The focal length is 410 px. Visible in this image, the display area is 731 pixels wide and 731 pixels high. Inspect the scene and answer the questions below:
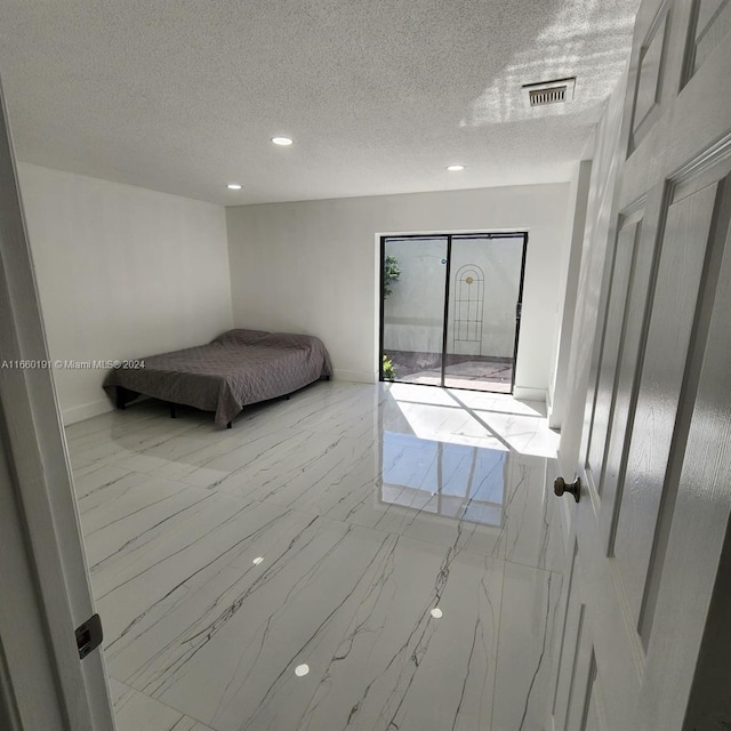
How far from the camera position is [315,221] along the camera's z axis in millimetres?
5438

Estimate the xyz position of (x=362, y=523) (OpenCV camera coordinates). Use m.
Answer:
(-0.02, 0.94, 2.45)

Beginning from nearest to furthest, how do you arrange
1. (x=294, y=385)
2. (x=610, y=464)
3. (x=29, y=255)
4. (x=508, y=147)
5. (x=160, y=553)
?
(x=29, y=255) < (x=610, y=464) < (x=160, y=553) < (x=508, y=147) < (x=294, y=385)

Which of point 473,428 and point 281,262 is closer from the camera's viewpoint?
point 473,428

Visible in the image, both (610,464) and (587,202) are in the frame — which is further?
(587,202)

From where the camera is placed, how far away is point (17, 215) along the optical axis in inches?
19.6

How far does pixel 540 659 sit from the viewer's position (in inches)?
62.6

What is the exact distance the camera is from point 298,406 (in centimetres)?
467

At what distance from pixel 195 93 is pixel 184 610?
2.56 meters

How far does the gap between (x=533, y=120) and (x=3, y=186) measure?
9.50ft

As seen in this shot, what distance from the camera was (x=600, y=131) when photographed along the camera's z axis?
2648mm

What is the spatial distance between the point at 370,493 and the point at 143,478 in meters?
1.67

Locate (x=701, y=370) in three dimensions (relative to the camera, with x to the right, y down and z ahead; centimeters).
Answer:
(34, 1, 42)

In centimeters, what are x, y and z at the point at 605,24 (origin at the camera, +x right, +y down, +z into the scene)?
(95, -135, 163)

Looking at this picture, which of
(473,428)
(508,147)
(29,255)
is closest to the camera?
(29,255)

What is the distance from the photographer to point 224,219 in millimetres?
5852

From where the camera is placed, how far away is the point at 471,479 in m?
2.98

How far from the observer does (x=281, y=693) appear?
147cm

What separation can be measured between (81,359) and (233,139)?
274 cm

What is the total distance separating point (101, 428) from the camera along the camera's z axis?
12.9 ft

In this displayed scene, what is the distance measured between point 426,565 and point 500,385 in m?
3.68

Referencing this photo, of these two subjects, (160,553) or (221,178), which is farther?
(221,178)

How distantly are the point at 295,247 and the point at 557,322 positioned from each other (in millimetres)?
3445
